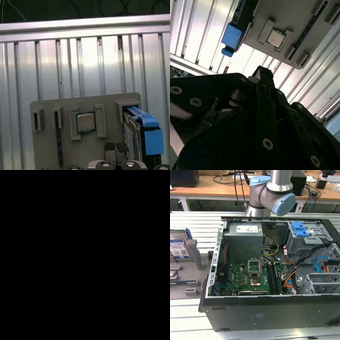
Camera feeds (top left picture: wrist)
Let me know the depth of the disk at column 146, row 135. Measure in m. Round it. around 0.21 m
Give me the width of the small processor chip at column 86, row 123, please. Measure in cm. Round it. around 3 cm
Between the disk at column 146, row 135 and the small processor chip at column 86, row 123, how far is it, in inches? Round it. around 6 in
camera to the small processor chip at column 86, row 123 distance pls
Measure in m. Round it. around 0.35 m
